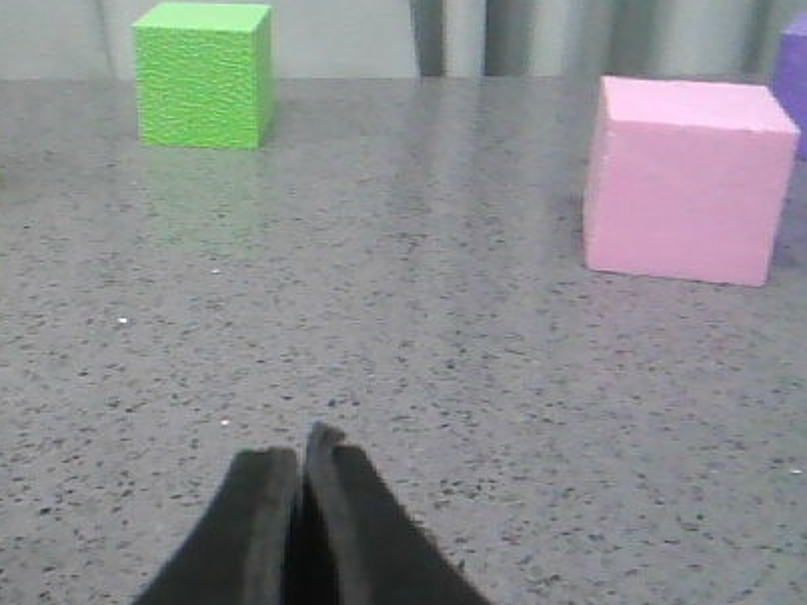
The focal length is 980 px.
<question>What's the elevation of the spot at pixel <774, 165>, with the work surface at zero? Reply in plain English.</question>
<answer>The spot at pixel <774, 165> is 47 mm above the work surface.</answer>
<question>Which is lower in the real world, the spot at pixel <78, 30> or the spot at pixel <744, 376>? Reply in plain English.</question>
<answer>Of the spot at pixel <78, 30> and the spot at pixel <744, 376>, the spot at pixel <744, 376> is lower.</answer>
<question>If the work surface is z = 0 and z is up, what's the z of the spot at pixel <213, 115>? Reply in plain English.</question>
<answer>Measured up from the work surface, the spot at pixel <213, 115> is at 17 mm.</answer>
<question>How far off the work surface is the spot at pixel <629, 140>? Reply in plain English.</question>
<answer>Measured up from the work surface, the spot at pixel <629, 140> is at 52 mm.</answer>
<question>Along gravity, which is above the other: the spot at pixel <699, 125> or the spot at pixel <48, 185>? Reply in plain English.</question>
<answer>Of the spot at pixel <699, 125> and the spot at pixel <48, 185>, the spot at pixel <699, 125> is higher.</answer>
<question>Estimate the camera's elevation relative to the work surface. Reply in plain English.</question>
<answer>The lens's height over the work surface is 163 mm.</answer>
